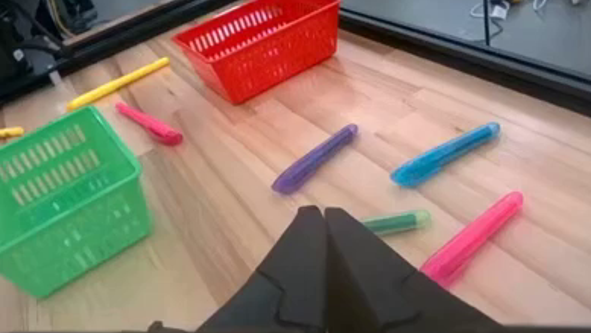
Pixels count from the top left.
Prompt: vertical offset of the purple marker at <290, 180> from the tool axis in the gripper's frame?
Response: 9 centimetres down

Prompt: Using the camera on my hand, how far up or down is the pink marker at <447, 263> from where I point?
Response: 9 centimetres down

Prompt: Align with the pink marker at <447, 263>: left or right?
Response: right

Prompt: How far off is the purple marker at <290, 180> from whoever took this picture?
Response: approx. 36 centimetres

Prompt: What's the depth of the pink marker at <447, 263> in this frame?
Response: approx. 26 centimetres

